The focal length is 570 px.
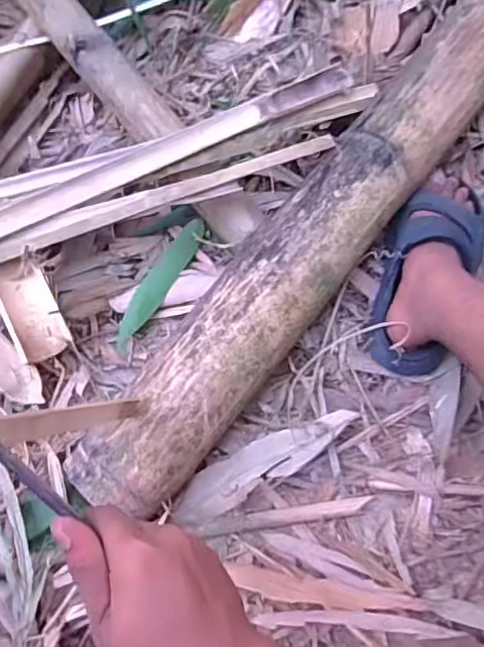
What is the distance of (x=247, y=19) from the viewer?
33.83 inches

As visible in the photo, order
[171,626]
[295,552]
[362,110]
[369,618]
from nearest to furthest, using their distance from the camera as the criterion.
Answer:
[171,626] → [369,618] → [295,552] → [362,110]

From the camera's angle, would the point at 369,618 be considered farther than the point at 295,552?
No

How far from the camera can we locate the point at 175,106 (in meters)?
0.83

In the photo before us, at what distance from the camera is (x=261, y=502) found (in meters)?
0.62

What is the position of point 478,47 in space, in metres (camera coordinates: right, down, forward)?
(0.287, -0.335, 0.693)

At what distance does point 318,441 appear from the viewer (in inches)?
23.82

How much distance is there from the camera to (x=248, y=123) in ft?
2.29

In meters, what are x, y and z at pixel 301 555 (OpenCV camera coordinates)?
(0.062, 0.243, 0.600)

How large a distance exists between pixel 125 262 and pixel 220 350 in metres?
0.24

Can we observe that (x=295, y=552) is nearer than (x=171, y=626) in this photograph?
No

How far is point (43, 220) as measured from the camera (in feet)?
2.31

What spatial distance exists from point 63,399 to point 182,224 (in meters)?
0.29

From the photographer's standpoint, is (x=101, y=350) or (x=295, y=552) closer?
(x=295, y=552)

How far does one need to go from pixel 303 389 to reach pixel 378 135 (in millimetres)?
309

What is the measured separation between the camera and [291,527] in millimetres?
616

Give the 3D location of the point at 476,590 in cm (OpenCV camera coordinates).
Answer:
(22.6, 25.8, 55.7)

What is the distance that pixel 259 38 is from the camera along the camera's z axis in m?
0.84

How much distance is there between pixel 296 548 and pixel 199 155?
469mm

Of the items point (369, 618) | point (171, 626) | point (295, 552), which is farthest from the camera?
point (295, 552)

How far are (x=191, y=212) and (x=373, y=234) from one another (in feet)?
0.90

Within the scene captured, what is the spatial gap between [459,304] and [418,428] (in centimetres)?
16.4

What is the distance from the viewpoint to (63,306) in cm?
69.5
